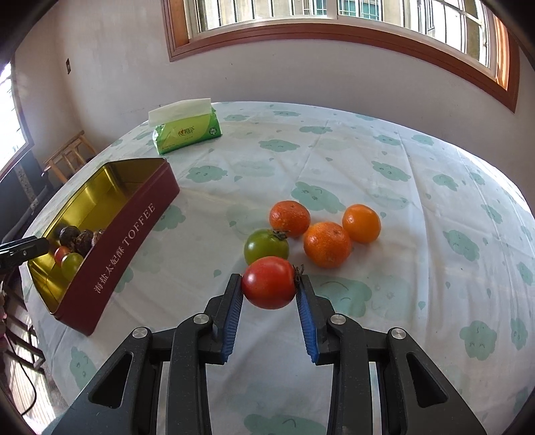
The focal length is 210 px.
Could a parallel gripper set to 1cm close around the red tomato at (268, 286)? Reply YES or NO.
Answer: NO.
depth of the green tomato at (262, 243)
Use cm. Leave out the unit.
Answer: 15.9
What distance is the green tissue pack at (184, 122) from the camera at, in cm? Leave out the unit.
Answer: 33.4
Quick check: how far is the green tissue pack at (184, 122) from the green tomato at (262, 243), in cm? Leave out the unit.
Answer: 31.6
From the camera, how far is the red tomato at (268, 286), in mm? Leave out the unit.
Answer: 104
